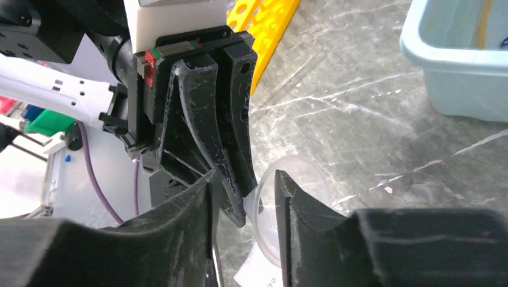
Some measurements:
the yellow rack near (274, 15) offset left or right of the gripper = 33 millimetres right
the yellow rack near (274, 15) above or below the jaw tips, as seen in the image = above
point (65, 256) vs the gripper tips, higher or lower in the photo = lower
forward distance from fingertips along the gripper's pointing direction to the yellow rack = 408 millimetres
